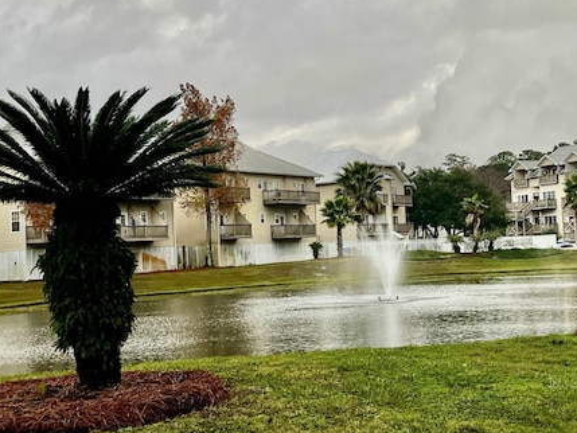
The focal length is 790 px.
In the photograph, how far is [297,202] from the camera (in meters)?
70.1

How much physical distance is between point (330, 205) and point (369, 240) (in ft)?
35.2

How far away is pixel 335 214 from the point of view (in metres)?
66.6

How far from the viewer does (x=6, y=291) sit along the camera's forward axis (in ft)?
141

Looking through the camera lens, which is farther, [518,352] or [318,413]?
[518,352]

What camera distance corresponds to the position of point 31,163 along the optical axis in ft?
33.7

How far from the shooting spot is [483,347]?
42.6 feet

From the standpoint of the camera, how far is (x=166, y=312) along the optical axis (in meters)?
27.3

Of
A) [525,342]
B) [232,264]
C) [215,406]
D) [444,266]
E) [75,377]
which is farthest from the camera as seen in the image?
[232,264]

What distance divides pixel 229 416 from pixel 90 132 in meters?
4.12

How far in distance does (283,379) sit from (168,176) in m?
3.12

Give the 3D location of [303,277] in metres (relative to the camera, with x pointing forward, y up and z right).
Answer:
(48.86, -3.76, 0.92)

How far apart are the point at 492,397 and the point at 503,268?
44.7m

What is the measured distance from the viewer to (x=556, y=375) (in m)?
9.95

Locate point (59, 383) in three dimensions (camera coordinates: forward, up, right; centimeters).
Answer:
(1028, -213, -291)

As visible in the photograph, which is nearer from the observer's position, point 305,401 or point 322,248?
point 305,401

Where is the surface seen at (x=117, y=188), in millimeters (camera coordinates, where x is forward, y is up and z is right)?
(10488, 365, -2247)

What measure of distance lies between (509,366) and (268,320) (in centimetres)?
1209

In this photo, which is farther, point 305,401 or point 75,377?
point 75,377

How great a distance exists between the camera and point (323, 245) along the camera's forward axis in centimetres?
7077

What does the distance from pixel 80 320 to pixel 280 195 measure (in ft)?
194

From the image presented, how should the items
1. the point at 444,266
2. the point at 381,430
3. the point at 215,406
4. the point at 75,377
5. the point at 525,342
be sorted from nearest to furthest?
1. the point at 381,430
2. the point at 215,406
3. the point at 75,377
4. the point at 525,342
5. the point at 444,266

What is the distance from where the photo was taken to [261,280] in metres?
46.9
